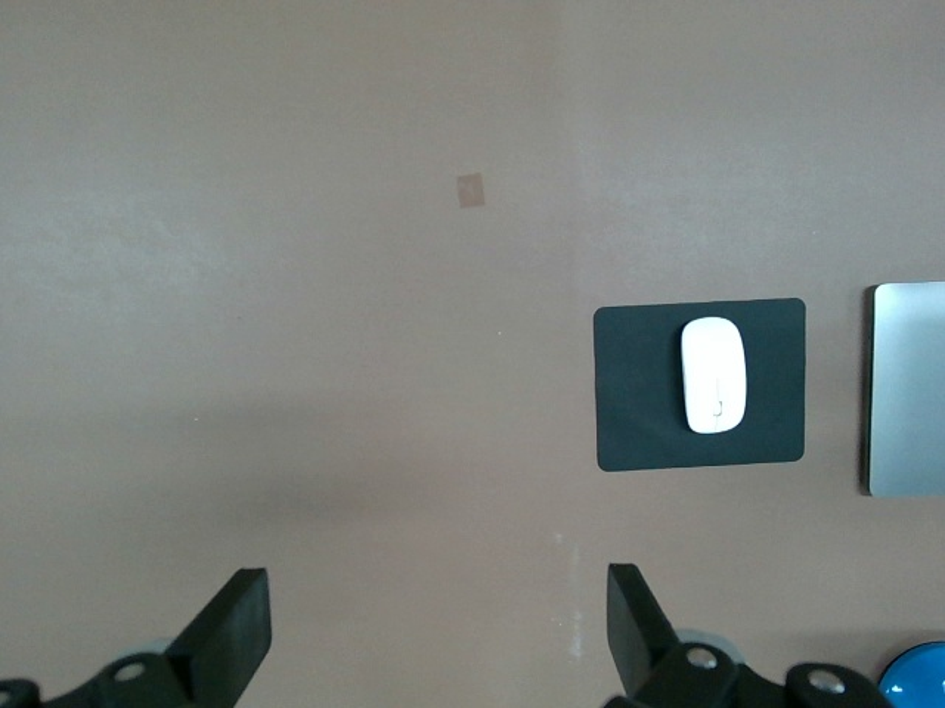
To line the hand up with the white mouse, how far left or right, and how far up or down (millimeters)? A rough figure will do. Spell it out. right by two hundred thirty-two millimetres; up by thirty-nine millimetres
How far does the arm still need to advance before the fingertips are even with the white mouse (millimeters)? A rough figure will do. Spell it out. three hundred seventy-seven millimetres
